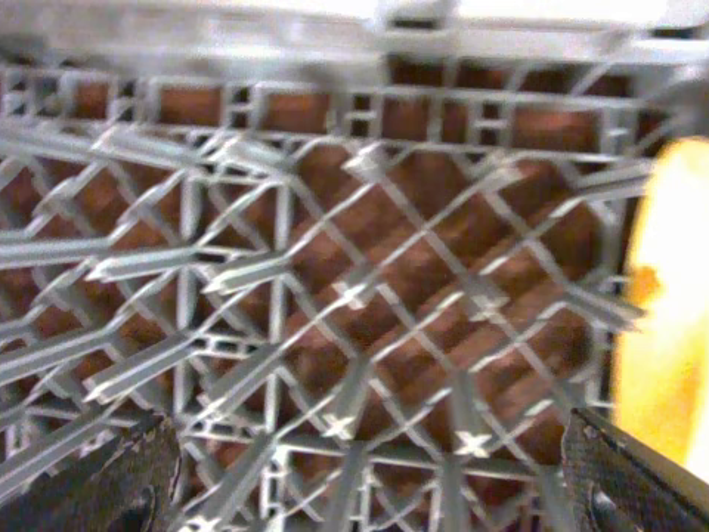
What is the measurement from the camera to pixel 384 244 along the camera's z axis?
266mm

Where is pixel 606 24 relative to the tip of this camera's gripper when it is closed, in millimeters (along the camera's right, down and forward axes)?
(83, -116, 64)

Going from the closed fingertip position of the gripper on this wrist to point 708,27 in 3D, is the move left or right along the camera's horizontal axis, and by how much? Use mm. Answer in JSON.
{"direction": "right", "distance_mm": 120}

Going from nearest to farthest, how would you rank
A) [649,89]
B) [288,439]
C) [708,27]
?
[708,27] < [649,89] < [288,439]

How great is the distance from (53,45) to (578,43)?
233 millimetres

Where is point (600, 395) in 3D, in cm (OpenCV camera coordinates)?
(13.2, 6.9, 24.9)

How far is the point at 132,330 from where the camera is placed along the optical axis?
289 millimetres

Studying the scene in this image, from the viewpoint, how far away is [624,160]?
23.4 cm

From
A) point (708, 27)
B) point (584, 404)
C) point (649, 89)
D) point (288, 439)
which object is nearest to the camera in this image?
point (708, 27)

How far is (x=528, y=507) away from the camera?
259 millimetres

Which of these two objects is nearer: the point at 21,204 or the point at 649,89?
the point at 649,89

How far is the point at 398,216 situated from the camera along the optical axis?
26.3 centimetres

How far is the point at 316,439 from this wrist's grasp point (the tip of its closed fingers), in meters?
0.197

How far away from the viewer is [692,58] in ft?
0.585

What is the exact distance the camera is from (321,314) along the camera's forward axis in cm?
26.8

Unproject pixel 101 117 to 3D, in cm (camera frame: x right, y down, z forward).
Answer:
(-14.6, -8.6, 28.3)

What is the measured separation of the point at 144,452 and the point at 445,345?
0.205 meters

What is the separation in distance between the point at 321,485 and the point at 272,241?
14.3cm

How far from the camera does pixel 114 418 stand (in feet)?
0.956

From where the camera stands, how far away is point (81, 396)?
0.298 m

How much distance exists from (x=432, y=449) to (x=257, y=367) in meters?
0.109

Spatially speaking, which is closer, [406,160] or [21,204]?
[406,160]

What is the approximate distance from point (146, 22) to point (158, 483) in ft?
0.617

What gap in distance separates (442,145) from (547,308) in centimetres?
10.2

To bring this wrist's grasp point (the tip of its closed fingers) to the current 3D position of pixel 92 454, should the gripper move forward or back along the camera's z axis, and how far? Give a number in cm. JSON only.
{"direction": "back", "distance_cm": 1.9}

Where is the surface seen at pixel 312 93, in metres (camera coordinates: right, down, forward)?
(-0.023, -0.094, 0.262)

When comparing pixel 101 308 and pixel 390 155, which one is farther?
pixel 101 308
